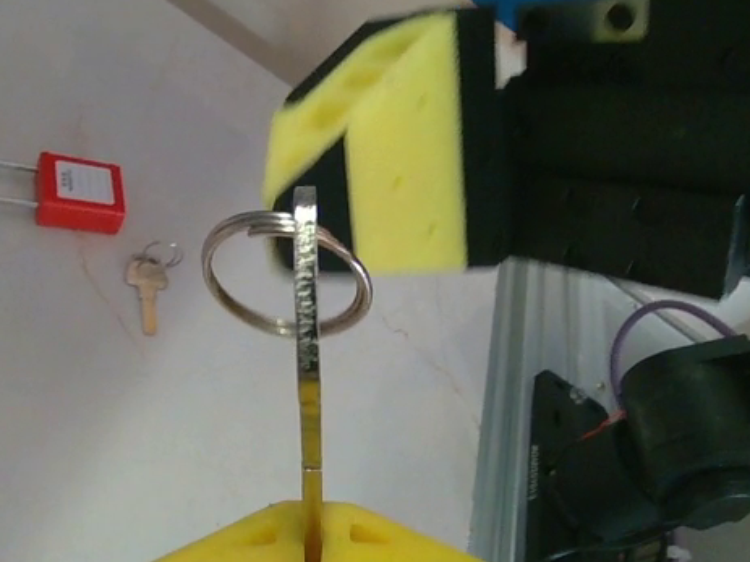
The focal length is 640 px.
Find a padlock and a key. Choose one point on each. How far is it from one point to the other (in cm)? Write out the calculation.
Padlock: at (80, 193), depth ≈ 34.8 cm
Key: at (144, 274), depth ≈ 36.2 cm
Gap in the image plane ≈ 5.4 cm
Depth gap = 36.2 − 34.8 = 1.4 cm
Distance = √(gap in the image plane² + depth gap²) = √(5.4² + 1.4²) = 5.6 cm
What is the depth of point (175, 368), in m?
0.339
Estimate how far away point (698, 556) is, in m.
0.480
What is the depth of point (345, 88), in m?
0.130
